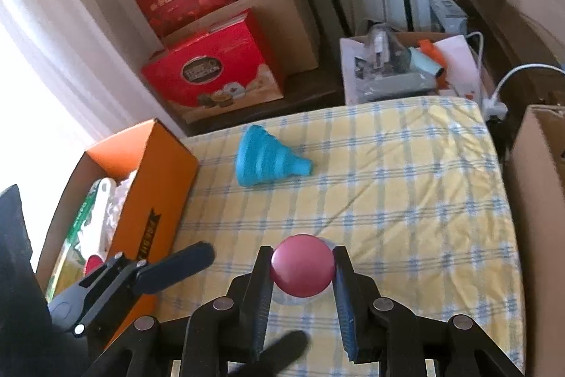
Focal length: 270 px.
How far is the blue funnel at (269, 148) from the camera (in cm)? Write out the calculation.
Real size ≈ 5.3 cm
Edge pixels: (266, 130), (275, 181)
Size in the image = √((275 - 266)² + (181 - 130)²) = 52 px
Depth = focal length · real size / size in the image = 270 · 5.3 / 52 = 27.5 cm
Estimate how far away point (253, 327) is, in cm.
7.0
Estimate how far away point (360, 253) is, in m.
0.217
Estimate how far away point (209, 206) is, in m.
0.301
